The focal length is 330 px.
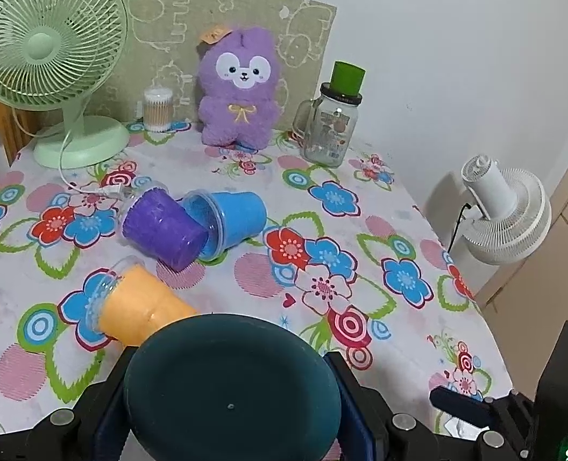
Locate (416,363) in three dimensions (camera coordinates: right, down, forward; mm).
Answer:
(150, 139, 322)

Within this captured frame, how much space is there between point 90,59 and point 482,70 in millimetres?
833

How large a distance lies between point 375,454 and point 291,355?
0.038 metres

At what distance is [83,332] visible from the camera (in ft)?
0.831

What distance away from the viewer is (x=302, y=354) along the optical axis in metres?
0.093

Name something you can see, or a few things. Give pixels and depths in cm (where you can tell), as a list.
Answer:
- dark teal cup (233, 401): 7.8 cm
- orange cup (141, 307): 22.8 cm
- purple cup (165, 229): 30.5 cm
- green desk fan (50, 54): 28.0 cm
- glass jar (332, 124)
- purple plush toy (241, 92): 50.5 cm

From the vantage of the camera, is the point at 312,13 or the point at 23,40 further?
the point at 312,13

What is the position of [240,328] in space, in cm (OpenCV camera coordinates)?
(-1.2, 2.8, 9.2)

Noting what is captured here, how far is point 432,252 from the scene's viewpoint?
19.01 inches

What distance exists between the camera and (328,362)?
0.104 m

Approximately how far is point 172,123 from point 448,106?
25.48 inches

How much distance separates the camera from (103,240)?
340 mm

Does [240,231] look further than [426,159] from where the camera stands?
No

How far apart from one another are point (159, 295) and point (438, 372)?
12.01 inches

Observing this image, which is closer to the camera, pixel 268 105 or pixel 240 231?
pixel 240 231

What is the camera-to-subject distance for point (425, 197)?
90.9cm

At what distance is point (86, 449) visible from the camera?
0.056 m

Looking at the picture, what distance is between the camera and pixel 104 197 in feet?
1.295
